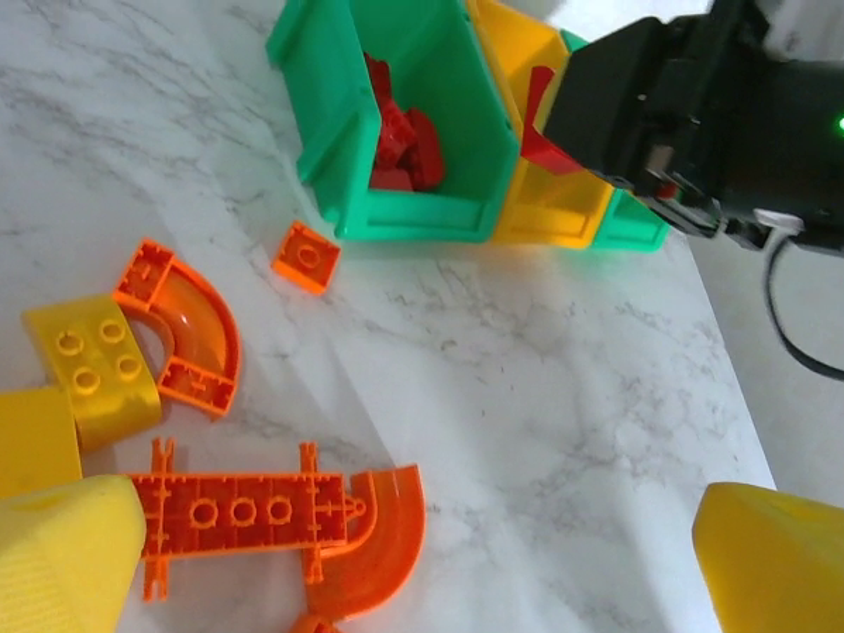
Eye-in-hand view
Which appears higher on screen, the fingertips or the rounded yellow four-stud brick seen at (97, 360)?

The rounded yellow four-stud brick seen at (97, 360)

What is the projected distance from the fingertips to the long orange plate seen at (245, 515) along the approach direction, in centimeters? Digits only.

9.3

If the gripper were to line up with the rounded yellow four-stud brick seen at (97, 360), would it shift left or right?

left

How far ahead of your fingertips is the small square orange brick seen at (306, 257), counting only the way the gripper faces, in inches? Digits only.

8.8

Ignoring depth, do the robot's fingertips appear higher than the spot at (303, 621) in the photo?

Yes

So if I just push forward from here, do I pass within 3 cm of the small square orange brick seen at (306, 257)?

No

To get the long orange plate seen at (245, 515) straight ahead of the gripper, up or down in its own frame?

down

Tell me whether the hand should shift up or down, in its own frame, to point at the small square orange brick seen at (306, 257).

down

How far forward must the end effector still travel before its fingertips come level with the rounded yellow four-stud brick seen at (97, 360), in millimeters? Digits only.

115

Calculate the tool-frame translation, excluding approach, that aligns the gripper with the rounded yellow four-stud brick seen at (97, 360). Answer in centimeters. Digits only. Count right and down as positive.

(-12.9, 4.4)

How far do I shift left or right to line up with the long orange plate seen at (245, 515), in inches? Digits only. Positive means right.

-2.8

